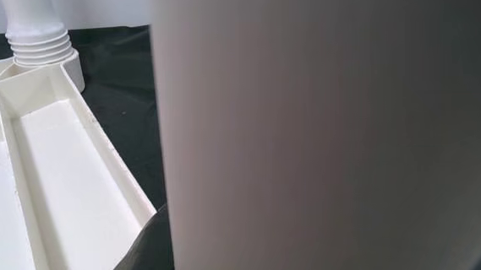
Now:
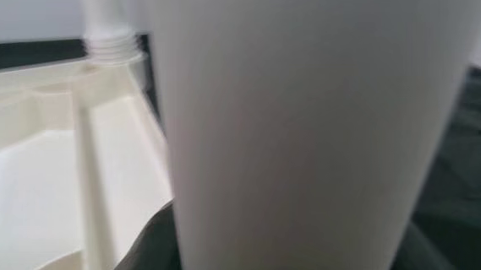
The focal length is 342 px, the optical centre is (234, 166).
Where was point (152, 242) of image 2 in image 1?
on the gripper
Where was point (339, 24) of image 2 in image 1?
out of view
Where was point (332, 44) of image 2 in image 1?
out of view
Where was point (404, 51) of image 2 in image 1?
out of view
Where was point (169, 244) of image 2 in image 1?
on the gripper
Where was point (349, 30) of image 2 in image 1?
out of view
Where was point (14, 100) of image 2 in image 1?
out of view
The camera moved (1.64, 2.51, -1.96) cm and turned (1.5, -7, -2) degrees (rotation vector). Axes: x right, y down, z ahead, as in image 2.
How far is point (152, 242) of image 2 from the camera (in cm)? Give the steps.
Same point in image 1: it moves with the camera, so can't triangulate
Depth by eye ≈ 6.4 cm
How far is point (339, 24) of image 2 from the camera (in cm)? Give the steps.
Same point in image 1: out of view, so can't triangulate
Depth by eye ≈ 4.5 cm
